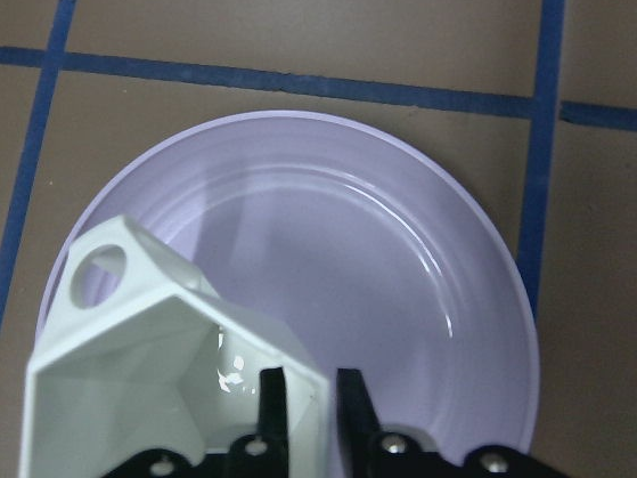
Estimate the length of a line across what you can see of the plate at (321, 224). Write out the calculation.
Real size ≈ 18.2 cm
Opposite edges: (96, 197), (535, 331)
Size in pixels = √((535 − 96)² + (331 − 197)²) = 459 px
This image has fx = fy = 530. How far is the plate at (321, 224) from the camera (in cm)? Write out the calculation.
Depth = focal length × real size ÷ size in pixels = 530 × 18.2 ÷ 459 = 21.0 cm
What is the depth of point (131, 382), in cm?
18.6
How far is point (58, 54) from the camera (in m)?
0.27
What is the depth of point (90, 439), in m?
0.17
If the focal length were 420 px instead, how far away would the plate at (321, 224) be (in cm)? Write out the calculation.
Depth = focal length × real size ÷ size in pixels = 420 × 18.2 ÷ 459 = 16.7 cm
